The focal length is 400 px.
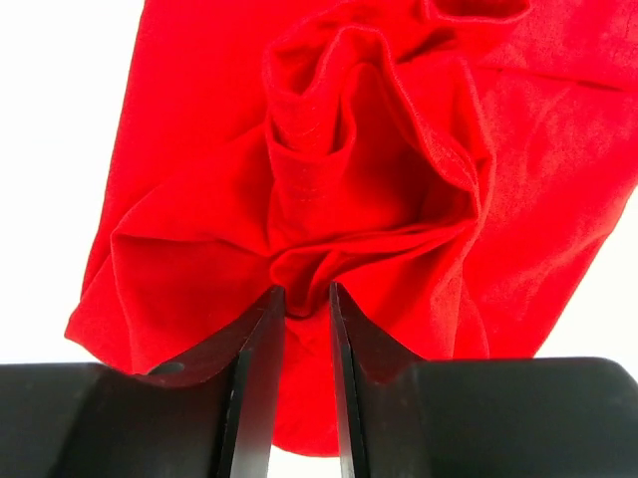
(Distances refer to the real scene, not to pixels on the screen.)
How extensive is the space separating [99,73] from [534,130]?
0.641 ft

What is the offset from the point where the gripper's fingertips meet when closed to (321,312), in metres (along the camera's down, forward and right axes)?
(0.010, 0.014, 0.005)

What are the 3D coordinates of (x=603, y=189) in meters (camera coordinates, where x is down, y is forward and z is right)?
(-0.025, 0.190, 0.138)

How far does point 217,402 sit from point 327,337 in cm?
11.0

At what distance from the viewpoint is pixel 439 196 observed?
0.153 meters

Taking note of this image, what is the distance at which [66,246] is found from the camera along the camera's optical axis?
0.603 ft

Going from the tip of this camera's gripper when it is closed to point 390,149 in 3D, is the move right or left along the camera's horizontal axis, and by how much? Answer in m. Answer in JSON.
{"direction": "right", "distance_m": 0.031}

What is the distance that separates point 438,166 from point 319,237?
52mm

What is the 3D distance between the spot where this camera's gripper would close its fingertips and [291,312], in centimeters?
2.1

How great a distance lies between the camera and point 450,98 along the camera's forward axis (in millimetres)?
145

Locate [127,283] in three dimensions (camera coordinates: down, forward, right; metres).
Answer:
(0.017, 0.158, -0.078)

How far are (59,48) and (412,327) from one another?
18.5cm

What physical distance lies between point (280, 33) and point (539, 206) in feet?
0.470

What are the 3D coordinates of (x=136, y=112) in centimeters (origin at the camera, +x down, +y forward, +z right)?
(-5.5, 16.6, -7.9)

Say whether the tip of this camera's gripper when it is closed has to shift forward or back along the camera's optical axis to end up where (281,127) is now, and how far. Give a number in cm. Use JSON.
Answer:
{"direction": "back", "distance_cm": 3.2}

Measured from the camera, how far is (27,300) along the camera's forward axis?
7.44 inches

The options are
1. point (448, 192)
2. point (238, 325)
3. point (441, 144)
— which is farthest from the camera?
point (448, 192)

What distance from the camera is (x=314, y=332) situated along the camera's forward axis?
168 mm

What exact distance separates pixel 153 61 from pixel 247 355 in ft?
0.451

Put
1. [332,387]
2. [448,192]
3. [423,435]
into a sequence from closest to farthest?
[423,435] < [448,192] < [332,387]

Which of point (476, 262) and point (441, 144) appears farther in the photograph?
point (476, 262)

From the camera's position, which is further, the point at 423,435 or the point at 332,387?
the point at 332,387

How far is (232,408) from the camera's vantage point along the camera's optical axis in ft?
0.238

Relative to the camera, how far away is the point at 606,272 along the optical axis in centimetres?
20.8

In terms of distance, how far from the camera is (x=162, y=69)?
16.3cm

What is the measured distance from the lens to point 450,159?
0.412ft

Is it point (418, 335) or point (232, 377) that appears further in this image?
point (418, 335)
